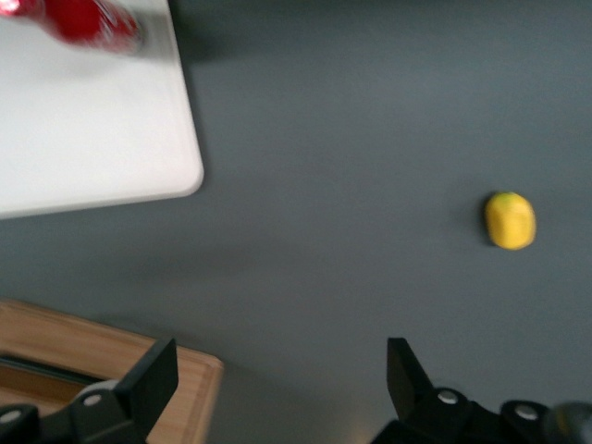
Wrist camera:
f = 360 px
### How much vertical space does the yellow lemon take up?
1.8 in

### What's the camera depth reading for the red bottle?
12.2 in

